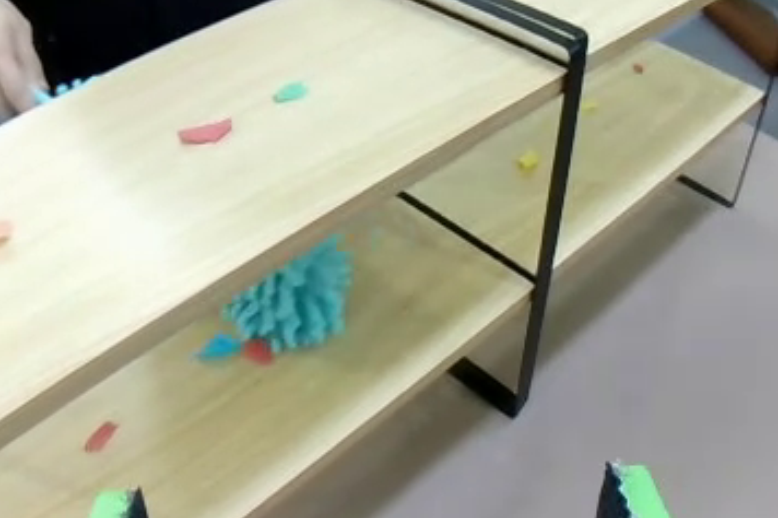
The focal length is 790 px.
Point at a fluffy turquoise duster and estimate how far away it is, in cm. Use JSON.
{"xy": [291, 309], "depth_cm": 51.8}
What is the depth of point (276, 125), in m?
0.400
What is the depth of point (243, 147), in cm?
38.9
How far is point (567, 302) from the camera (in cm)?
77.0
